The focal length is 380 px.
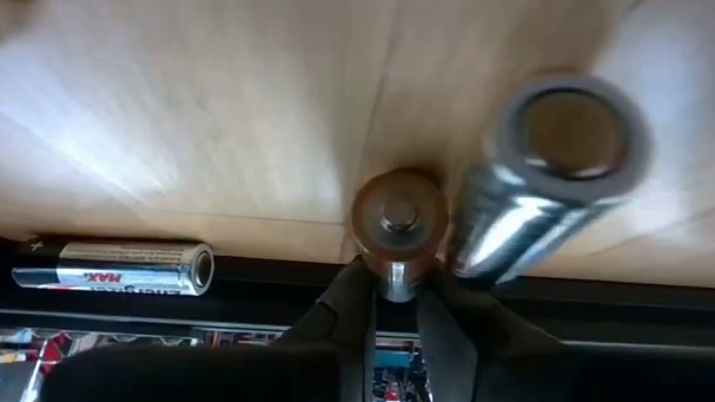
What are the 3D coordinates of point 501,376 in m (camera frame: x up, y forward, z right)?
(-0.024, 0.052, 0.020)

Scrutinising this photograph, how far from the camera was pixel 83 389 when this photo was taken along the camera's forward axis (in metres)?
0.036

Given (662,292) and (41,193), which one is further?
(662,292)

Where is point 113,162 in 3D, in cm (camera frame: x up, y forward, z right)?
(0.7, 6.5, -4.2)

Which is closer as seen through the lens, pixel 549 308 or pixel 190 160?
pixel 190 160

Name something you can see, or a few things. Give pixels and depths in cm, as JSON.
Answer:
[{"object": "copper-topped battery", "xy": [397, 218], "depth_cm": 6.7}]

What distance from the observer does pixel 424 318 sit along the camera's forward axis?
90mm

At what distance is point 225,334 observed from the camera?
0.401ft

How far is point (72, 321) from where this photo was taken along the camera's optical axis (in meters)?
0.120

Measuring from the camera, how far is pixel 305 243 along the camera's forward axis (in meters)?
0.104

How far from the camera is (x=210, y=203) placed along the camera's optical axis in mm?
81

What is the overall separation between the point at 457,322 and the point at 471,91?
42mm

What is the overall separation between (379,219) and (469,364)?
28 millimetres

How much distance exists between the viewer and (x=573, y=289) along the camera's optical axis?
127 millimetres

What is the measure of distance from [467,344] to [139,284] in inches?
3.29

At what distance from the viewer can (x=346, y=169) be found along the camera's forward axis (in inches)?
2.48

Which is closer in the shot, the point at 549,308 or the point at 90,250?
the point at 90,250

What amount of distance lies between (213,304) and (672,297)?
15.4cm
